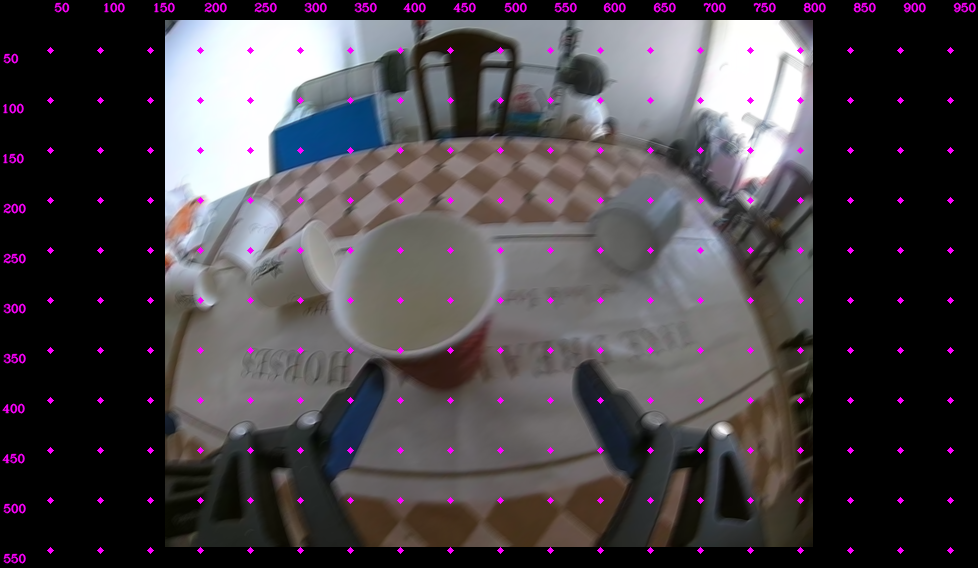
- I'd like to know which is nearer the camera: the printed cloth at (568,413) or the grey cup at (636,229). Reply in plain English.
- The printed cloth is nearer the lens.
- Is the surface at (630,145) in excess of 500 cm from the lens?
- nope
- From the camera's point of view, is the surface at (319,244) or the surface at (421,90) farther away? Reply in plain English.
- The surface at (421,90) is further.
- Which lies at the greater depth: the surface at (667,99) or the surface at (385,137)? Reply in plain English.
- It's the surface at (667,99).
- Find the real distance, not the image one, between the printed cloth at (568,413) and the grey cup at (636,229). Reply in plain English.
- Close to 18.0 cm.
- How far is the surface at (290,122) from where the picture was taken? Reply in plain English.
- Approximately 70.5 cm.
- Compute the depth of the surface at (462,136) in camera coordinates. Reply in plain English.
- I'd estimate 103.8 cm.
